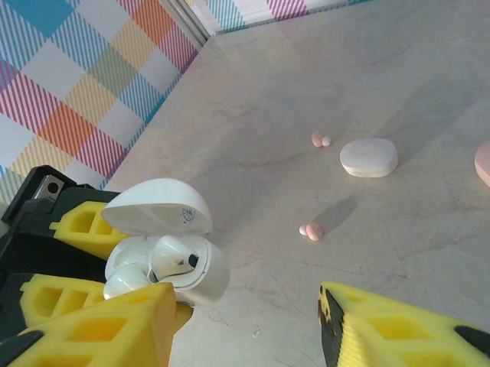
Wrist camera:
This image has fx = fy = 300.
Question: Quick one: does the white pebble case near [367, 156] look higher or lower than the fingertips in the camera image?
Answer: Higher

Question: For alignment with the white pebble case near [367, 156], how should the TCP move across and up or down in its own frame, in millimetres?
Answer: 135 mm to the right, 44 mm down

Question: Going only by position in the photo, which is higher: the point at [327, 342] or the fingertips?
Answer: The fingertips

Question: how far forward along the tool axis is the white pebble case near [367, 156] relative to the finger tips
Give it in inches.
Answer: Roughly 9.4 in

